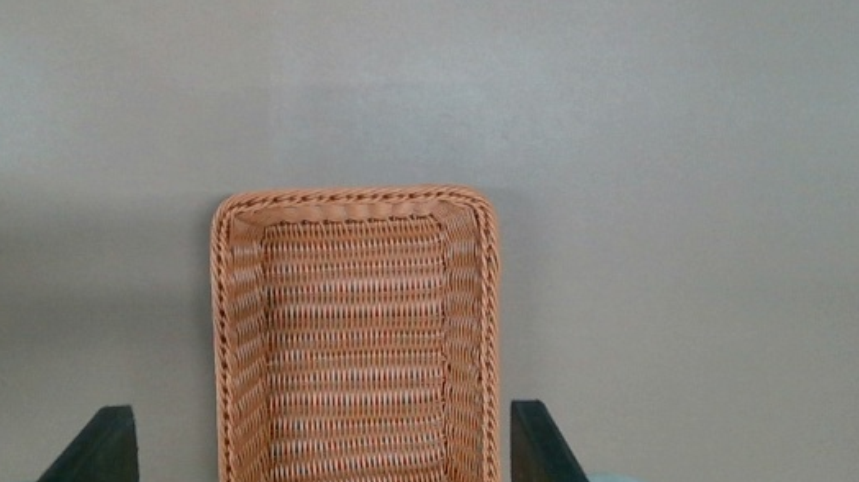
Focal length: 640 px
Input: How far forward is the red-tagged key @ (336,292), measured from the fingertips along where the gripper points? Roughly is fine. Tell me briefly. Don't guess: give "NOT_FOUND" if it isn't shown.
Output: NOT_FOUND
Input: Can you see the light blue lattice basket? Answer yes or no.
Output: No.
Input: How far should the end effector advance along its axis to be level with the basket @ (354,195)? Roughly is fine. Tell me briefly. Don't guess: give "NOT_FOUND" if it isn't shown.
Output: The basket @ (354,195): 0.38 m.
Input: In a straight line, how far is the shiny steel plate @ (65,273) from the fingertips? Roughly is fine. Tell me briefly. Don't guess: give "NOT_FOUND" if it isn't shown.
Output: NOT_FOUND
